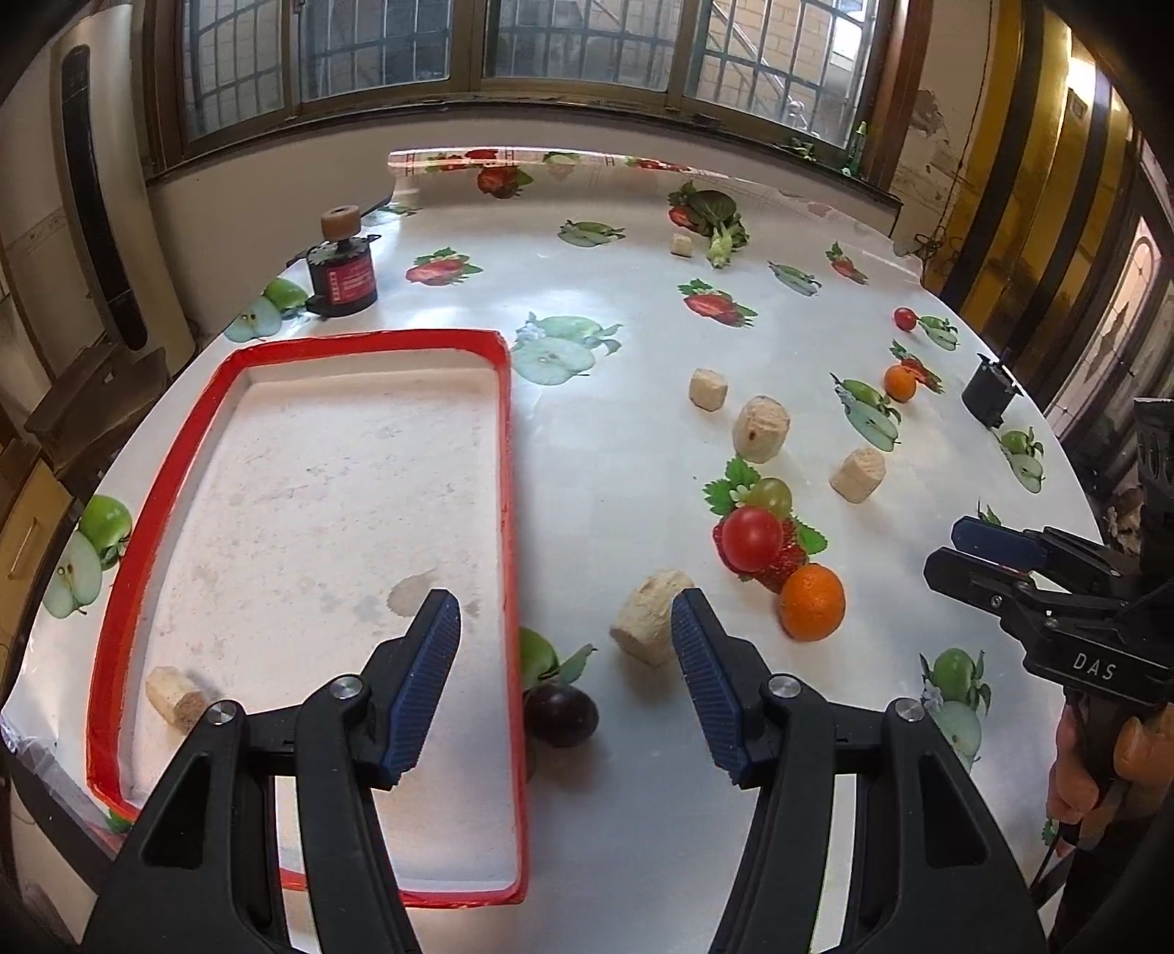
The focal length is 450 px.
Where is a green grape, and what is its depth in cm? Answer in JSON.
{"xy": [772, 494], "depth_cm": 22.5}
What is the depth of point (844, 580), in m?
0.217
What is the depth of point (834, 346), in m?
0.382
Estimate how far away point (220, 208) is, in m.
1.103
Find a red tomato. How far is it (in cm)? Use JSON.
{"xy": [752, 534], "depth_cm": 20.4}
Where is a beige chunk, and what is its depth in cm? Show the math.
Position in the image: (642, 630)
Edges: (633, 655), (681, 571)
Apparent span = √((681 - 633)² + (655 - 571)²) = 97 px
Physical span ≈ 4.0 cm
Depth = focal length × physical span / apparent span = 450 × 4.0 / 97 = 18.6 cm
